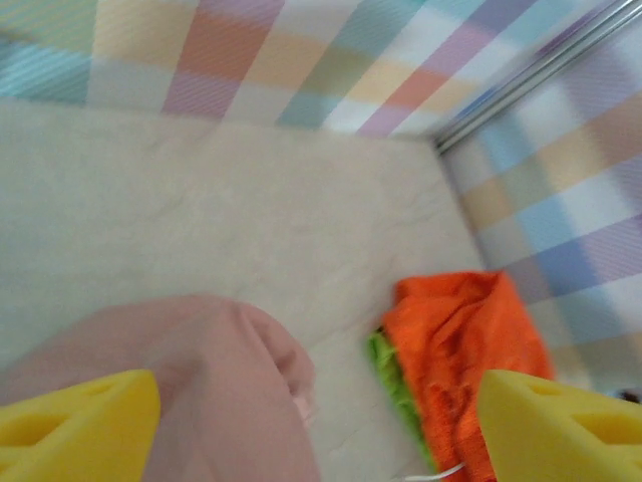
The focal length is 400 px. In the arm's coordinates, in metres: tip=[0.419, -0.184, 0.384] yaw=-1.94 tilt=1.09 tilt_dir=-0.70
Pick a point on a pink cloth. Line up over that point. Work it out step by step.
Pink cloth: pixel (221, 392)
Spot straight below the gripper: (105, 454)
Error right in the image ≈ 0.079 m
Error up in the image ≈ 0.051 m
Image right, in the arm's axes = (cos(yaw), sin(yaw)) = (cos(-1.94), sin(-1.94)) = (-0.361, -0.933)
Image up, in the arm's axes = (-sin(yaw), cos(yaw)) = (0.933, -0.361)
Move = error right × image right + error up × image up = 0.079 × (-0.361, -0.933) + 0.051 × (0.933, -0.361) = (0.019, -0.092) m
Goal = tip + move = (0.419, -0.184) + (0.019, -0.092) = (0.438, -0.276) m
Distance to move = √(0.019² + (-0.092)²) = 0.094 m
Lined up before the move (within 0.02 m)? 0.094 ≥ 0.02, so no
